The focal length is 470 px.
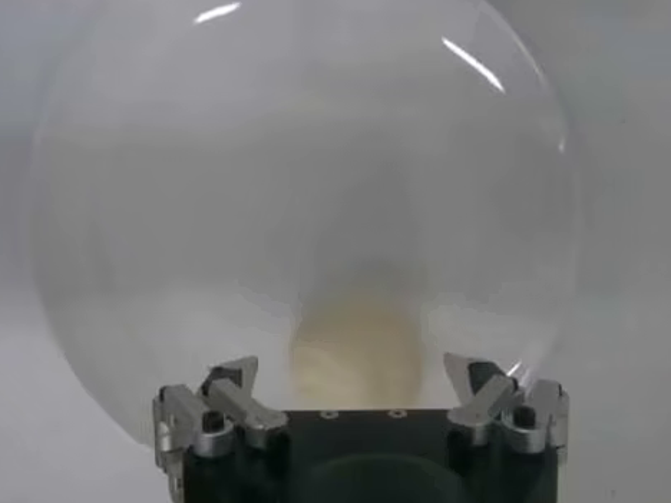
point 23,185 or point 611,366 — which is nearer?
point 23,185

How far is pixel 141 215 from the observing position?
272 millimetres

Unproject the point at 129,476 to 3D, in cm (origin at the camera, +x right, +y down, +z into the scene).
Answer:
(-12.3, 13.5, 27.8)

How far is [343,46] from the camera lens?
27.9 centimetres

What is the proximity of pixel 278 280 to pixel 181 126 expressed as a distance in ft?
0.346

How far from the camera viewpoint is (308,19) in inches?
10.79

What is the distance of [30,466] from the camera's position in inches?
10.67

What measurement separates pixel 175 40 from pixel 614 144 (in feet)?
0.918

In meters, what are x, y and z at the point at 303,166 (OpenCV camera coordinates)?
(-0.019, -0.050, 0.283)

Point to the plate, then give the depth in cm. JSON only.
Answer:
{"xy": [300, 201], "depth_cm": 28.4}

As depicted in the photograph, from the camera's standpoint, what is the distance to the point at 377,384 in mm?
291

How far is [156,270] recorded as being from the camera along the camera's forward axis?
10.85 inches

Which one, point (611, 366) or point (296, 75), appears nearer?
point (296, 75)

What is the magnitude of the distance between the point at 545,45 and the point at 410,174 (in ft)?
0.399

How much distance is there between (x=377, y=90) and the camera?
0.934 ft

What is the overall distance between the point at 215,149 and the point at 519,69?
0.192 m

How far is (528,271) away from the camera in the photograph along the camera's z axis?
30.3cm

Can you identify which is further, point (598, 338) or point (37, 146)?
point (598, 338)
